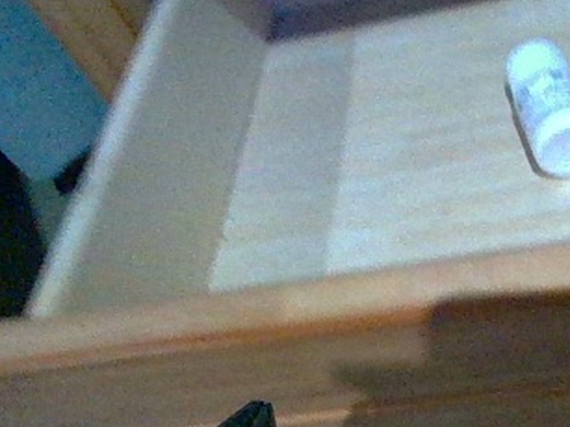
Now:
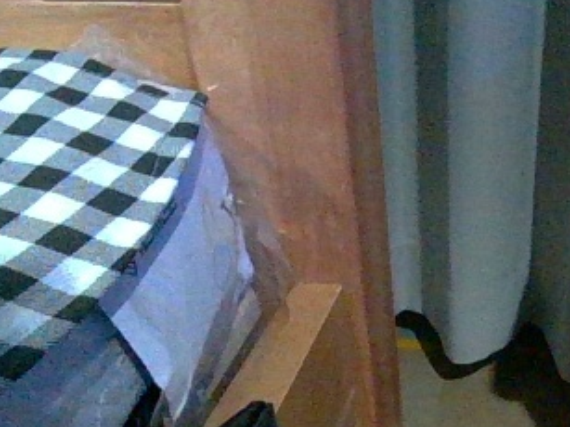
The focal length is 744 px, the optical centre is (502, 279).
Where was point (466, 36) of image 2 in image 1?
out of view
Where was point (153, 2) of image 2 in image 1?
out of view
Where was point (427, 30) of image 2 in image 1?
out of view
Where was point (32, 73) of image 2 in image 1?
out of view
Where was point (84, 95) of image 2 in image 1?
out of view
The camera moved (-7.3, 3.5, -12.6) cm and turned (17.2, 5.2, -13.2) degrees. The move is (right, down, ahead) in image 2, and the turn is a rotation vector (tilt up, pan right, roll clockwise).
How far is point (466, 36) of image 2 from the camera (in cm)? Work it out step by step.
In image 1: out of view, so can't triangulate
Depth ~ 70.0 cm
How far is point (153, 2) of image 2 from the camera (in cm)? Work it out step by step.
In image 1: out of view, so can't triangulate
Depth ~ 28.4 cm
